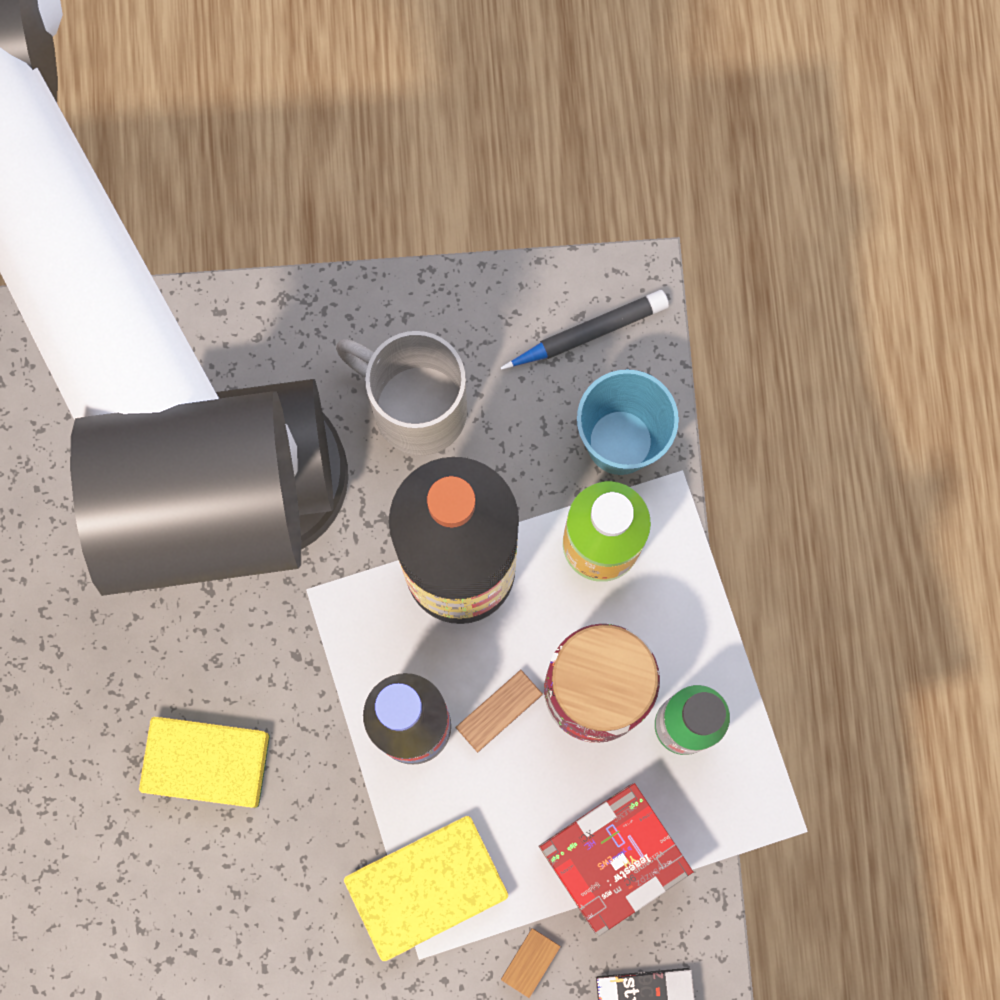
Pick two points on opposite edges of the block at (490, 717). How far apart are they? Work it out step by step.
Real size ≈ 6.8 cm
Endpoints: (466, 740), (531, 681)
Apparent size = sqrt((531 - 466)^2 + (740 - 681)^2) = 88 px
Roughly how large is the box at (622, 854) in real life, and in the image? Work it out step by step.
Real size ≈ 8.6 cm
Endpoints: (568, 891), (664, 827)
Apparent size = sqrt((664 - 568)^2 + (891 - 827)^2) = 115 px
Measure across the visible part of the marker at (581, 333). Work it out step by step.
Real size ≈ 14.6 cm
Endpoints: (501, 368), (666, 297)
Apparent size = sqrt((666 - 501)^2 + (368 - 297)^2) = 180 px
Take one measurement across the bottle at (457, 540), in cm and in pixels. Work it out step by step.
Real size ≈ 8.4 cm
Endpoints: (392, 540), (517, 540)
Apparent size = 517 - 392 = 125 px
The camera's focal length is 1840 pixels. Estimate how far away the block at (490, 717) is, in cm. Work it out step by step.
Distance = focal length * real size / apparent size = 1840 * 6.8 / 88 = 142.2 cm
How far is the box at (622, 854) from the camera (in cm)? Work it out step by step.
Distance = focal length * real size / apparent size = 1840 * 8.6 / 115 = 137.6 cm
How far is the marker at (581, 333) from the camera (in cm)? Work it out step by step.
Distance = focal length * real size / apparent size = 1840 * 14.6 / 180 = 149.2 cm
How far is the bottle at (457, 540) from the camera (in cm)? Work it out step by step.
Distance = focal length * real size / apparent size = 1840 * 8.4 / 125 = 123.6 cm
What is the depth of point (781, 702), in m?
2.06
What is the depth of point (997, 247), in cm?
216.0
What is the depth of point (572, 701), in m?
1.33
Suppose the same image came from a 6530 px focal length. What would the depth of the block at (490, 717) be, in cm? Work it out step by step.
Distance = focal length * real size / apparent size = 6530 * 6.8 / 88 = 504.6 cm
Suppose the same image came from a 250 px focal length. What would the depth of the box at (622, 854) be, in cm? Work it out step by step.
Distance = focal length * real size / apparent size = 250 * 8.6 / 115 = 18.7 cm
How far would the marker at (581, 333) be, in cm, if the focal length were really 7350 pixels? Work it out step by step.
Distance = focal length * real size / apparent size = 7350 * 14.6 / 180 = 596.2 cm
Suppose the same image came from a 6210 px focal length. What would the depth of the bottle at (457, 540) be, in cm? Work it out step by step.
Distance = focal length * real size / apparent size = 6210 * 8.4 / 125 = 417.3 cm
